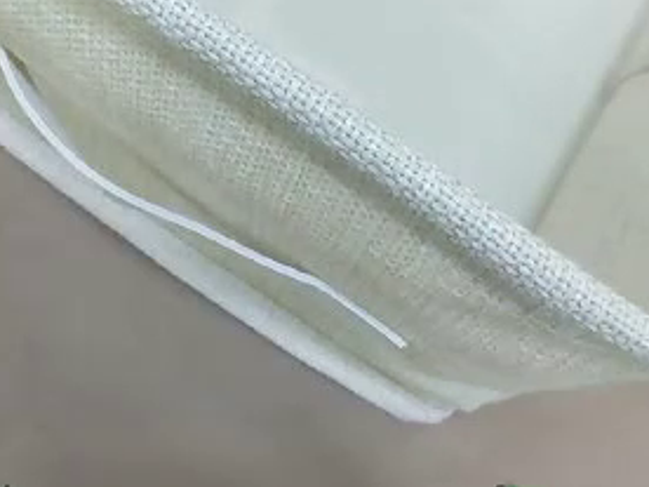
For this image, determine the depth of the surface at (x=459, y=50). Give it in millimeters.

About 286 mm

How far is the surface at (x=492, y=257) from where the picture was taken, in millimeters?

About 120 mm

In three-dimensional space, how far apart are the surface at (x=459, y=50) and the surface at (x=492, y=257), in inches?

About 7.1 in

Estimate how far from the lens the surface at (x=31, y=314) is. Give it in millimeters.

About 241 mm

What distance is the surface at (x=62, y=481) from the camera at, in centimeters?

About 23.4 cm

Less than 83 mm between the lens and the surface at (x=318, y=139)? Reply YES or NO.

NO

